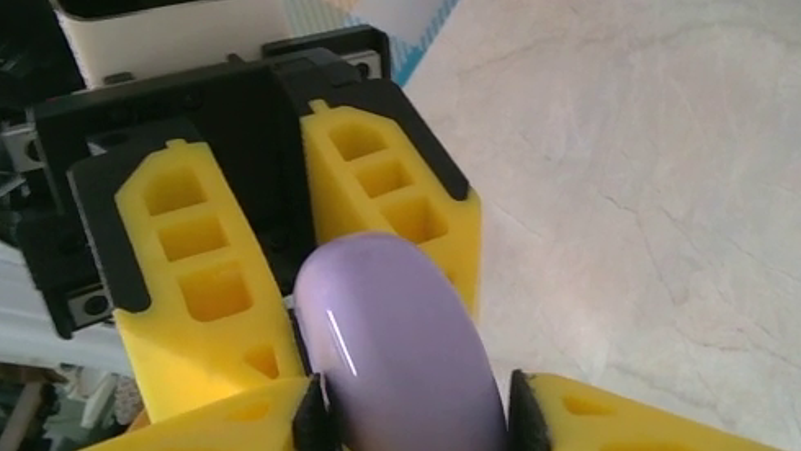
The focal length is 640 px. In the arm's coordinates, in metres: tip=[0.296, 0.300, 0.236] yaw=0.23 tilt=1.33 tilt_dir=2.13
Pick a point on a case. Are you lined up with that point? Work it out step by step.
Case: pixel (399, 392)
Going straight down, the gripper lands at: (414, 407)
Gap right in the image ~ 0.009 m (as if seen from straight overhead; perspective puts the point's pixel left of the landing spot)
Gap up in the image ~ -0.002 m
Image right, in the arm's axes = (cos(yaw), sin(yaw)) = (cos(0.23), sin(0.23)) = (0.974, 0.228)
Image up, in the arm's axes = (-sin(yaw), cos(yaw)) = (-0.228, 0.974)
Move = gap right * image right + gap up * image up = 0.009 * (0.974, 0.228) + (-0.002) * (-0.228, 0.974) = (0.009, 0.000) m
Target = tip + move = (0.296, 0.300) + (0.009, 0.000) = (0.305, 0.300) m
Length of the move = sqrt(0.009**2 + 0.000**2) = 0.009 m
Lined up (within 0.02 m)? 0.009 < 0.02, so yes
